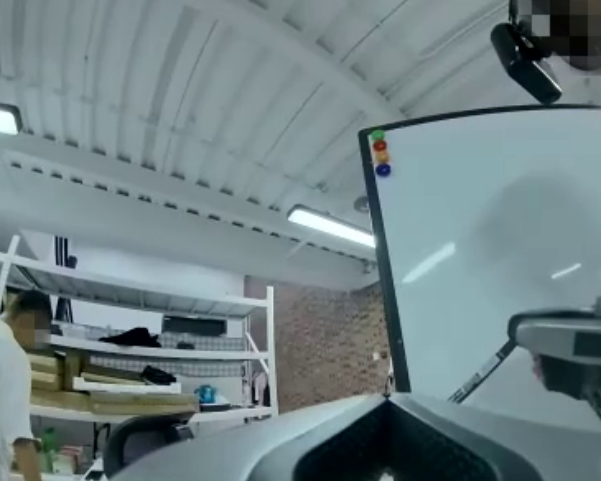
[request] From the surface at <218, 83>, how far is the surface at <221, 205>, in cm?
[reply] Roughly 108 centimeters in a straight line.
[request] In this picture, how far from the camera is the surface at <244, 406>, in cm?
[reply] Around 168 centimeters.
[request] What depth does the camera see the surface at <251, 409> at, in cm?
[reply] The depth is 156 centimeters.
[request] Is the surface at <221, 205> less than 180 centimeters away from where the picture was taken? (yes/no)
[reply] no
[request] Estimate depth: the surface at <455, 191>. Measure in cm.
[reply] The camera is 36 centimeters from the surface at <455, 191>.
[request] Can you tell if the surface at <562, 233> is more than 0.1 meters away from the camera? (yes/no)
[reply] yes
